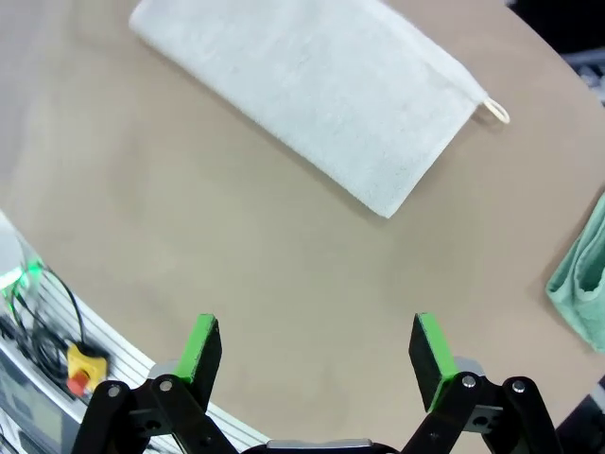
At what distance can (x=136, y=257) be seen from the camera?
14.80 inches

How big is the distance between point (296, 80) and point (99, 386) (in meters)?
0.30

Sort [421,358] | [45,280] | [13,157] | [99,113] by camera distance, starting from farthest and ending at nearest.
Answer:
1. [45,280]
2. [13,157]
3. [99,113]
4. [421,358]

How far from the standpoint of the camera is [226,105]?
12.85 inches

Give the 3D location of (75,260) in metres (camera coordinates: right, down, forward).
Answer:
(-0.308, 0.035, 0.391)

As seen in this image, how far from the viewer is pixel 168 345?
396 millimetres

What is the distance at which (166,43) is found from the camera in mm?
318

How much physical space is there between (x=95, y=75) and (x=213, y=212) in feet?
0.78

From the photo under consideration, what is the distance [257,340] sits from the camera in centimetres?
37.6

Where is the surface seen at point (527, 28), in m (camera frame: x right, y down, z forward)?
(0.245, -0.225, 0.269)

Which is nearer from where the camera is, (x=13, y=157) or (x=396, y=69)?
(x=396, y=69)

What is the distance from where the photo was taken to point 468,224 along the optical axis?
321mm

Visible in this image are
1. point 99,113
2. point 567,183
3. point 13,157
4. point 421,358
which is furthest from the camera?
point 13,157

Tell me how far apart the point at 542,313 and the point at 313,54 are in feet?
1.26

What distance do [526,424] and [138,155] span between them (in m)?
0.40

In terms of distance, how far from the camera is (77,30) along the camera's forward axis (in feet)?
1.06

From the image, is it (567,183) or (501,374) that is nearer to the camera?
(567,183)

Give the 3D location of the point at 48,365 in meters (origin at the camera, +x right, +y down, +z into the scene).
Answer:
(-0.603, 0.309, 0.608)

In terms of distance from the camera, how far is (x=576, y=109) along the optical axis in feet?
0.91

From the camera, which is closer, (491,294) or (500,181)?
(500,181)

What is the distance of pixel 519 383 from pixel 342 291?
0.27m

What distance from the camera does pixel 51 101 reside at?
1.144ft

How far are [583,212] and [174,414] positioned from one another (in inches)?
16.75
